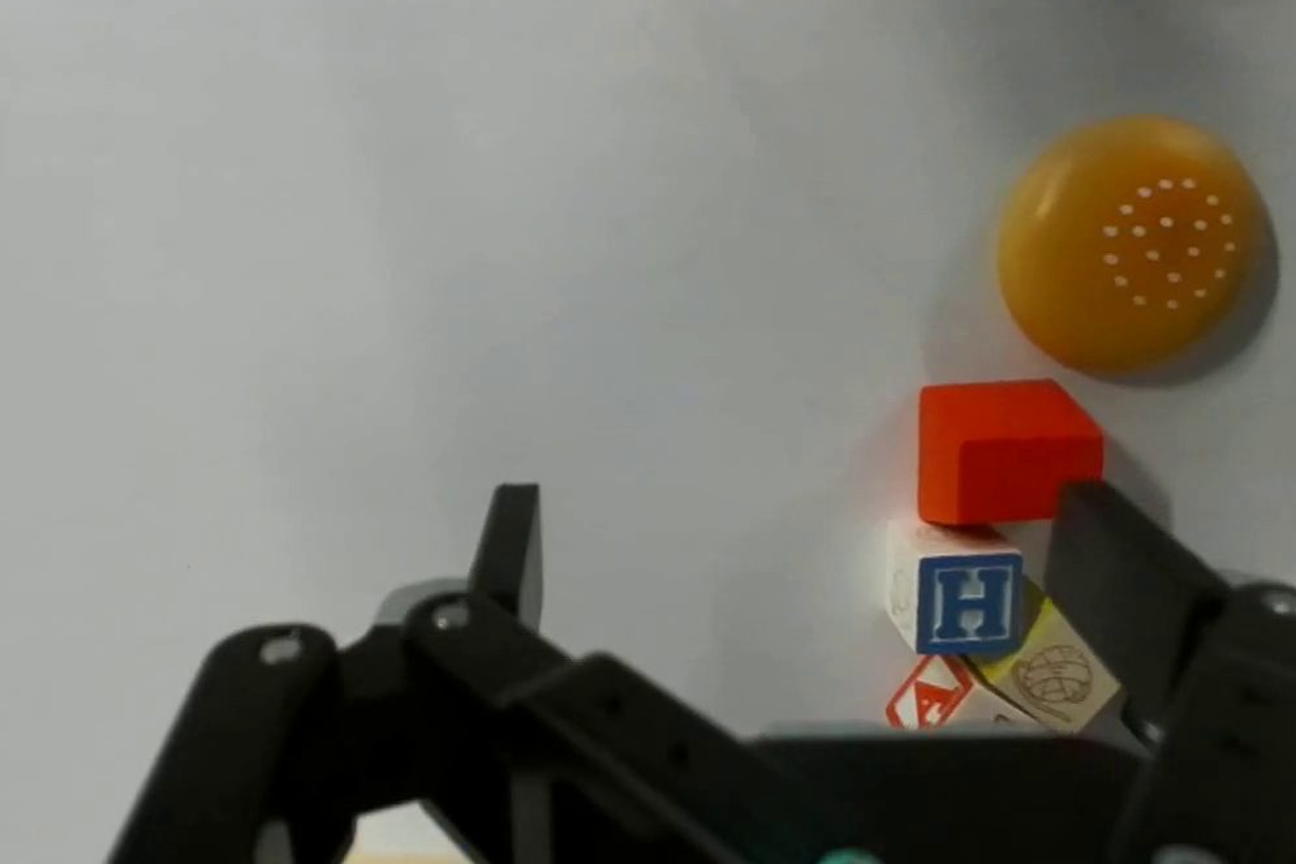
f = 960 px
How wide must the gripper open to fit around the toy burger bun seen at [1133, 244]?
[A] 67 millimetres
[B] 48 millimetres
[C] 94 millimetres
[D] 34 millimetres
[A] 67 millimetres

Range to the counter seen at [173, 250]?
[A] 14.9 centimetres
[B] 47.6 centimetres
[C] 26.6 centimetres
[C] 26.6 centimetres

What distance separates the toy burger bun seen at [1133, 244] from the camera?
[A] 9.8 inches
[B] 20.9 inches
[A] 9.8 inches

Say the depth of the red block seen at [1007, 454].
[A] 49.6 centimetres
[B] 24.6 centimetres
[B] 24.6 centimetres

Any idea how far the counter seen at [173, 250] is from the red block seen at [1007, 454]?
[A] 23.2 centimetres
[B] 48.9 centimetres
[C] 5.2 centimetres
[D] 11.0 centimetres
[A] 23.2 centimetres

